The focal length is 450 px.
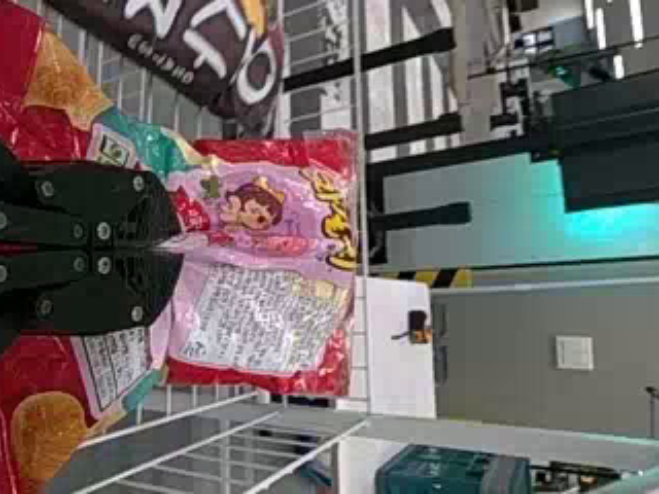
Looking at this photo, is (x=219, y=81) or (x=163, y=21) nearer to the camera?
(x=163, y=21)

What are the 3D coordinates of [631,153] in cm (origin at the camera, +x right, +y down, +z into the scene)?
(74.2, -23.1, 108.7)

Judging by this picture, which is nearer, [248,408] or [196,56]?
[196,56]

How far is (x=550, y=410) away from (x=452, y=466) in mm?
1030

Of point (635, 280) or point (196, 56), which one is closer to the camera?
point (196, 56)

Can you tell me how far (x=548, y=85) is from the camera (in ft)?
24.948

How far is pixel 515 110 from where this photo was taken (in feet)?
26.039

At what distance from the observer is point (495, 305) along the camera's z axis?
1865 mm

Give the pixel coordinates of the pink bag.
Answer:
(260, 318)

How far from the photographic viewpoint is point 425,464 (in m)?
0.901

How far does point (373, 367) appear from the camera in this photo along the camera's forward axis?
922 mm

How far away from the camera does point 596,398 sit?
64.11 inches

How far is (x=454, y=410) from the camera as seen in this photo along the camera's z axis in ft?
6.186

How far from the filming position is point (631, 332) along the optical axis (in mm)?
1609

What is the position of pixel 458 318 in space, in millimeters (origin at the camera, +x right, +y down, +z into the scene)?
(558, 309, 1938)

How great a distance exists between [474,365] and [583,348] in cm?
41.8

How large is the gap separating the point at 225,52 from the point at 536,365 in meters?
1.801

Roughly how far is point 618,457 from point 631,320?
64.91 inches
